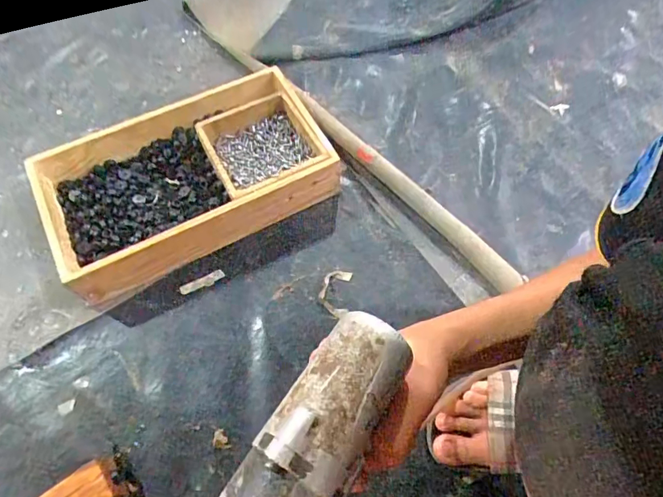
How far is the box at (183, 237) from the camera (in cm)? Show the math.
Opposite edges: (47, 239), (325, 135)
Actual size ≈ 40.6 cm
Size in the image = √((325 - 47)² + (239 - 135)²) = 297 px
Focal length ≈ 450 px
Distance = focal length × actual size / size in the image = 450 × 40.6 / 297 = 61.5 cm
